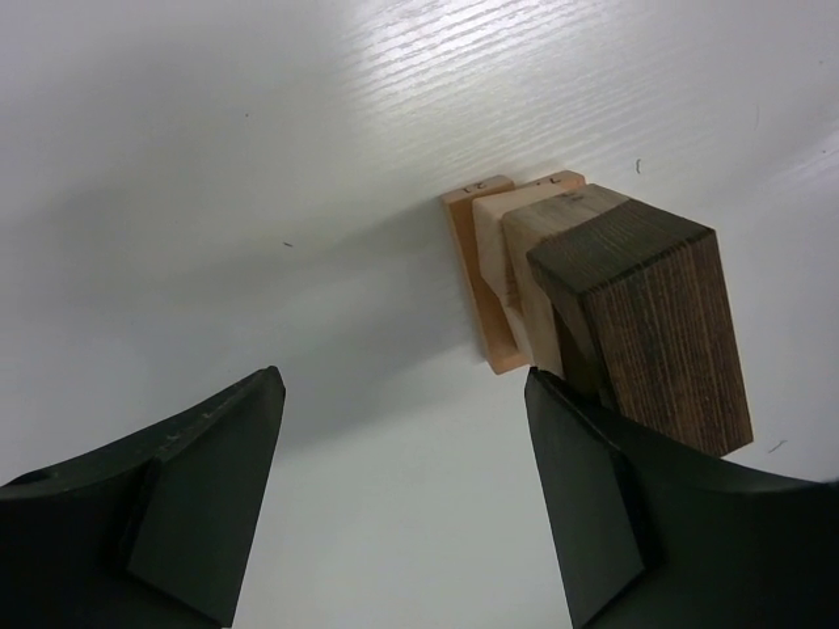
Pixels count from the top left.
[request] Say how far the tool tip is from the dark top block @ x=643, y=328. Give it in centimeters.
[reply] 7.1
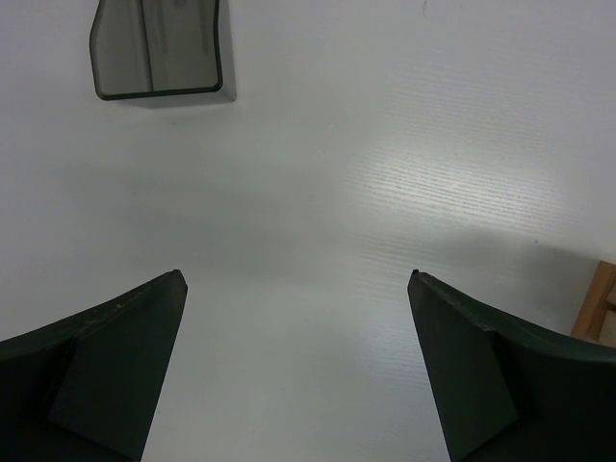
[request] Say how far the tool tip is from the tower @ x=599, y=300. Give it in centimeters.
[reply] 29.4
